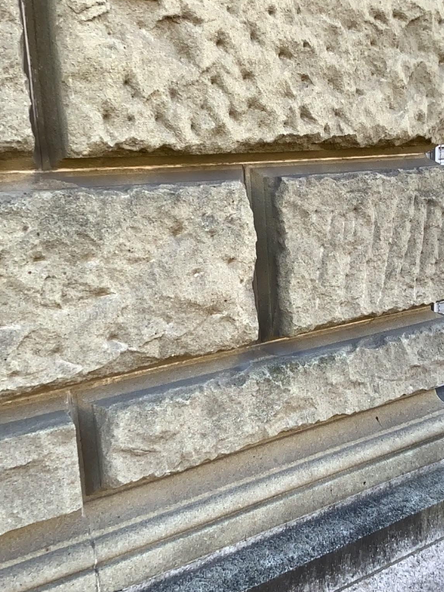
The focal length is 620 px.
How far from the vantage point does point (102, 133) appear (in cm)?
136

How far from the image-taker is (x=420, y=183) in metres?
1.85

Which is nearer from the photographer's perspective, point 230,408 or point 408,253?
point 230,408

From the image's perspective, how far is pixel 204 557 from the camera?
5.43 ft

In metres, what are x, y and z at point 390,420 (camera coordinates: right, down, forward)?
(0.54, 0.39, 1.97)

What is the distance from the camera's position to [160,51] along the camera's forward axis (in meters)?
1.39

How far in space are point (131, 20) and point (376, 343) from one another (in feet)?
3.65

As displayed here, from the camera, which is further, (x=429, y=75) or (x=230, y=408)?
(x=429, y=75)

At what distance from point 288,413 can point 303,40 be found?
0.99m

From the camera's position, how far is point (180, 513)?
1609 mm

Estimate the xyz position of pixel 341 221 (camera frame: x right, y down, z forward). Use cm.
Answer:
(33, -21, 171)

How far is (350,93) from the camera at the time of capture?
1676 millimetres

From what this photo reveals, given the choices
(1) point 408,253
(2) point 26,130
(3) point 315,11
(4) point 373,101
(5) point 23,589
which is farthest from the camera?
(1) point 408,253

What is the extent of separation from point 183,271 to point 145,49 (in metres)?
0.51

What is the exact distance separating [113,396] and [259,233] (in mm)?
545

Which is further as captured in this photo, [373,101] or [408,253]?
[408,253]

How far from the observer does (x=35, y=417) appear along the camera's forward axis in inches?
56.2

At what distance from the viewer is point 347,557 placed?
1.73 meters

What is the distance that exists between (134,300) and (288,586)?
2.81ft

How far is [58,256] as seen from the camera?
133cm

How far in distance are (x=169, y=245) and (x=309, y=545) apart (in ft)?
2.95

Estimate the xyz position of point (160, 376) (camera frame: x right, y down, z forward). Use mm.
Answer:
(-154, 201, 1573)

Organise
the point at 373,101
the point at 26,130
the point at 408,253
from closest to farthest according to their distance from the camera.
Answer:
the point at 26,130 → the point at 373,101 → the point at 408,253
